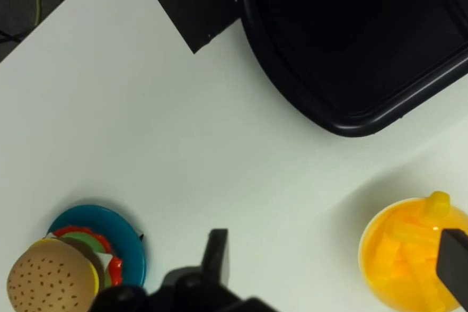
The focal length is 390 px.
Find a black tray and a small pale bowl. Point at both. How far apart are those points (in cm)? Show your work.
Black tray: pixel (347, 124), depth ≈ 26.0 cm
Small pale bowl: pixel (364, 247), depth ≈ 27.0 cm
Difference in the image plane ≈ 8.4 cm
Depth difference = 27.0 - 26.0 = 1.0 cm
Distance = √(difference in the image plane² + depth difference²) = √(8.4² + 1.0²) = 8.5 cm
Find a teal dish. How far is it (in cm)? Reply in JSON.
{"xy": [130, 249], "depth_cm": 32.3}
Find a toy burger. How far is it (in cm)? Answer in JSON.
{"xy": [53, 283], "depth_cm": 27.9}
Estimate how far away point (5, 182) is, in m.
0.351
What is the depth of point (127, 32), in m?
0.313
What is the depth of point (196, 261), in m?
0.326
